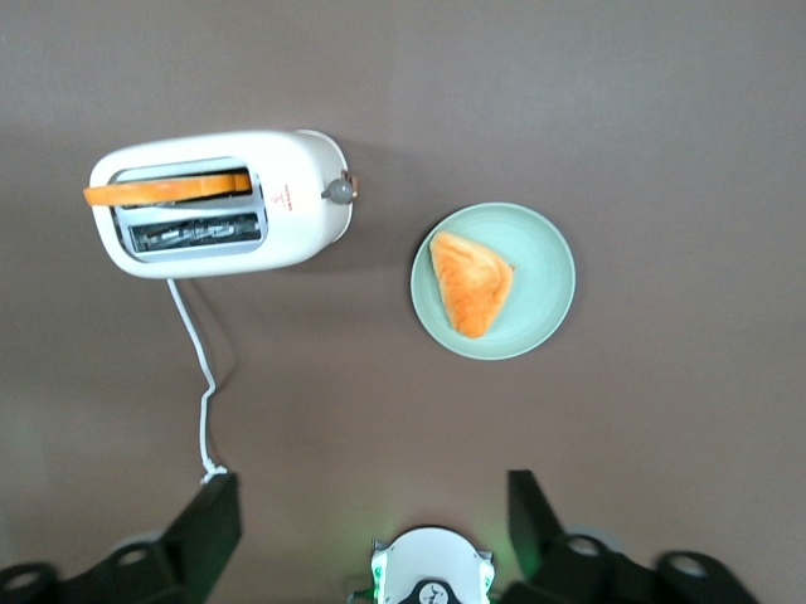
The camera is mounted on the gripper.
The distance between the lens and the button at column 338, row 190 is 18.0 inches.
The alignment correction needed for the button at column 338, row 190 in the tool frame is 2.3 inches left and 4.7 inches up.
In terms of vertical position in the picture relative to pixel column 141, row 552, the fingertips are further up.
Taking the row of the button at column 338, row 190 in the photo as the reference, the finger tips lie below it.
